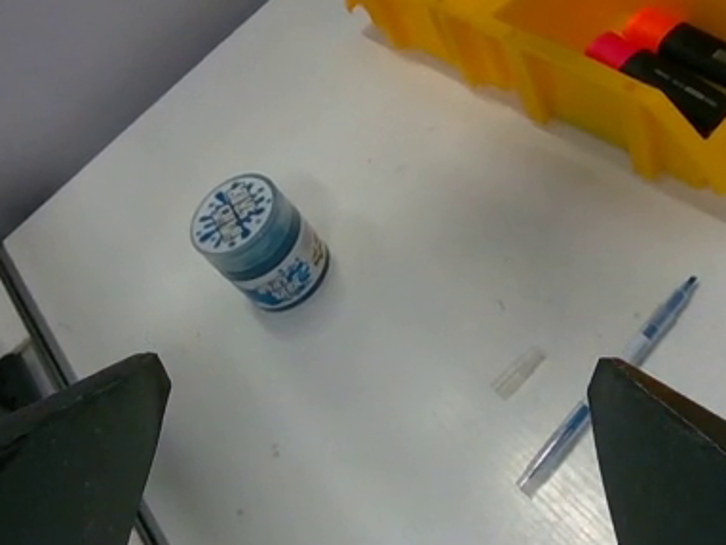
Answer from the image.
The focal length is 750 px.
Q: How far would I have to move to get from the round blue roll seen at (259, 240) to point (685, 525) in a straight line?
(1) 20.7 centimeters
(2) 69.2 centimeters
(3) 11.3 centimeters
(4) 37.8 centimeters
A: (4) 37.8 centimeters
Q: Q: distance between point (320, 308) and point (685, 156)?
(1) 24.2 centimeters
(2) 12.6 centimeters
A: (1) 24.2 centimeters
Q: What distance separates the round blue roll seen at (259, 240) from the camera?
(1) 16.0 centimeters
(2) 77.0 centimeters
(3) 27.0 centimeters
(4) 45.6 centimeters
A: (4) 45.6 centimeters
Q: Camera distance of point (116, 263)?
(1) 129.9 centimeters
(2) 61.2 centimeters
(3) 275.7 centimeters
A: (2) 61.2 centimeters
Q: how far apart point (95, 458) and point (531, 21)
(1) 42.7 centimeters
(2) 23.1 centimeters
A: (1) 42.7 centimeters
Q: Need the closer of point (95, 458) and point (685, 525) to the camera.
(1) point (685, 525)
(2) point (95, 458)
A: (1) point (685, 525)
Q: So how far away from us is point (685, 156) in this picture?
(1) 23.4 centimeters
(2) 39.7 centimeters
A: (2) 39.7 centimeters
